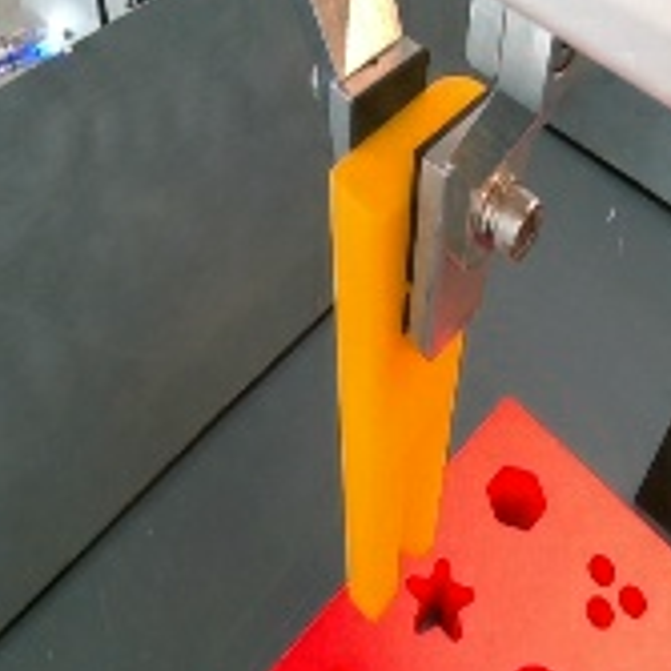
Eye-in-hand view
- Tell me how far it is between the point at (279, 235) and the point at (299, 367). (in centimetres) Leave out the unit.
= 7.7
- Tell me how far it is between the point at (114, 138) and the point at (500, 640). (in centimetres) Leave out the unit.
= 33.8
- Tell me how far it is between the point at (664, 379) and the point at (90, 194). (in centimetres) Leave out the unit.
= 42.5
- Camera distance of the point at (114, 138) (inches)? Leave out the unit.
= 17.0
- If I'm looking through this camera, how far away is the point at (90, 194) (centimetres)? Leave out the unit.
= 42.2
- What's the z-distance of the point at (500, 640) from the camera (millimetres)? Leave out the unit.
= 323
